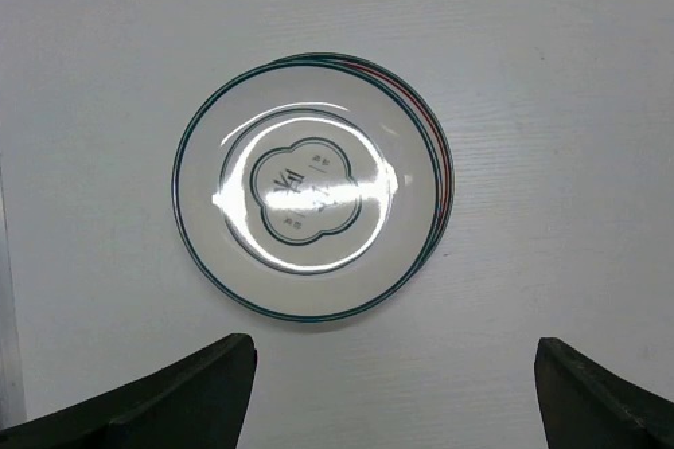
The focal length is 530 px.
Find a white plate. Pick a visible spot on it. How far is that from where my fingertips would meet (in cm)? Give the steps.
Where the fingertips would meet: pixel (392, 348), depth ≈ 14.9 cm
White plate: pixel (308, 199), depth ≈ 36.8 cm
Forward = object depth − fingertip depth = 36.8 − 14.9 = 21.9 cm
Right of the fingertips ≈ -6.6 cm
Down from the fingertips ≈ -7.9 cm
Distance = √(forward² + right² + down²) = √(21.9² + (-6.6)² + (-7.9)²) = 24.2 cm
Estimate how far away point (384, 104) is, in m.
0.371
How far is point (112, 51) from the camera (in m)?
0.367
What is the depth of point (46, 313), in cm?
35.9
